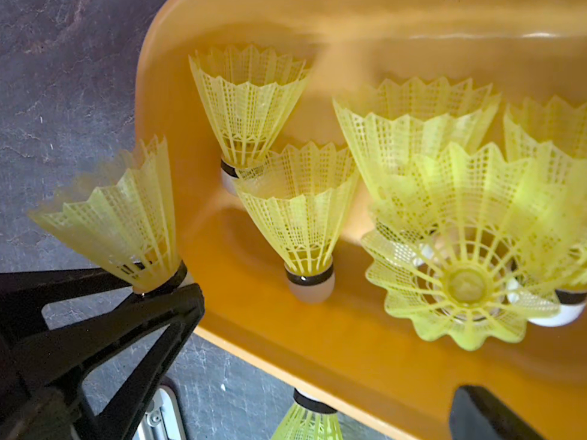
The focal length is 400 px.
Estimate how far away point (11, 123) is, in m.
0.449
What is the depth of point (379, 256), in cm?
17.0
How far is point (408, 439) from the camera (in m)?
0.152
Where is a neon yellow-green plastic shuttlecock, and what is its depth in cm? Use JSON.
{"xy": [403, 120], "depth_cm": 14.4}
